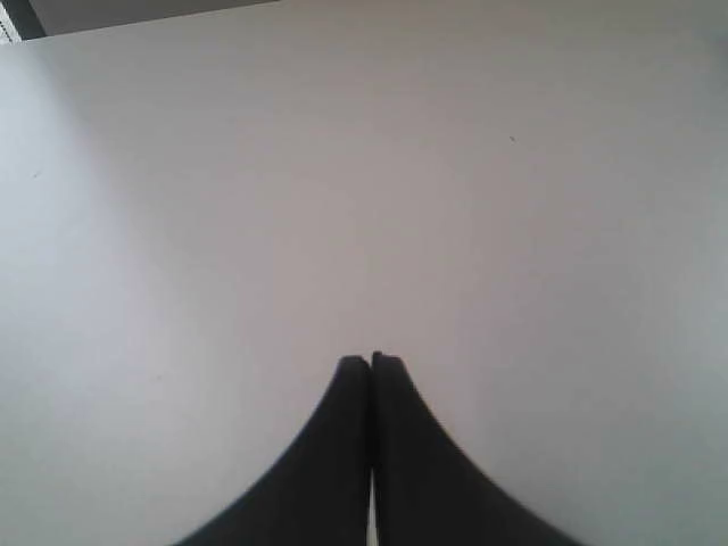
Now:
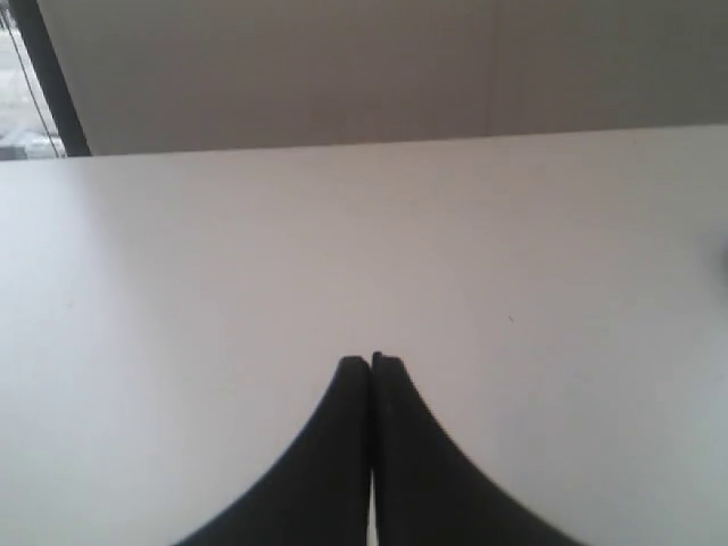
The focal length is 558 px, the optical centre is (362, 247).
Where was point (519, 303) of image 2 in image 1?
[523, 124]
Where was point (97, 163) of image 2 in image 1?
[56, 44]
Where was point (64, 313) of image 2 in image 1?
[29, 180]
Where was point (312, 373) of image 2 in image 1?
[300, 210]
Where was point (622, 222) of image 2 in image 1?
[635, 38]
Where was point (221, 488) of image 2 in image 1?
[208, 319]
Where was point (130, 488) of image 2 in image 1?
[111, 328]
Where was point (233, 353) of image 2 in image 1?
[214, 199]
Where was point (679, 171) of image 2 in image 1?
out of view
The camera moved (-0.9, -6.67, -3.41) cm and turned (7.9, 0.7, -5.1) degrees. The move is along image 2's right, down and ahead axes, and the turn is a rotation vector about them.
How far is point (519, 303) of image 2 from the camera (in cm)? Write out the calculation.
Match in image 1: (523, 124)
Lens distortion: small
With the camera's turn undone = (523, 124) rotated by (-7.9, -0.7, 5.1) degrees = (519, 217)
Shift in y = 217 - 303 = -86 px
Pixels from centre = 217 - 247 = -30 px
Depth = (focal length * move down - pixels from centre * move ahead) / shift = (558 * (-6.67) - (-30) * (-3.41)) / (-86) = (-3721.86 - 102.3) / (-86) = -3824.16 / (-86) = 44.5 cm
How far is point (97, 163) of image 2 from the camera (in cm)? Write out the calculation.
Match in image 1: (56, 44)
Lens distortion: small
With the camera's turn undone = (56, 44) rotated by (-7.9, -0.7, 5.1) degrees = (76, 101)
Shift in y = 101 - 163 = -62 px
Pixels from centre = 101 - 247 = -146 px
Depth = (focal length * move down - pixels from centre * move ahead) / shift = (558 * (-6.67) - (-146) * (-3.41)) / (-62) = (-3721.86 - 497.86) / (-62) = -4219.72 / (-62) = 68.1 cm
